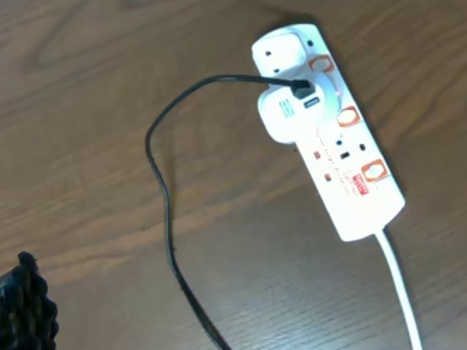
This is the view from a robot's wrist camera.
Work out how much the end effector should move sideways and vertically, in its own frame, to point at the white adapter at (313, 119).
To center the white adapter at (313, 119) on the tool axis, the gripper moves 4.3 centimetres right and 8.9 centimetres down.

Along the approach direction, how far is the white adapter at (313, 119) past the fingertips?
Something like 28.5 centimetres.

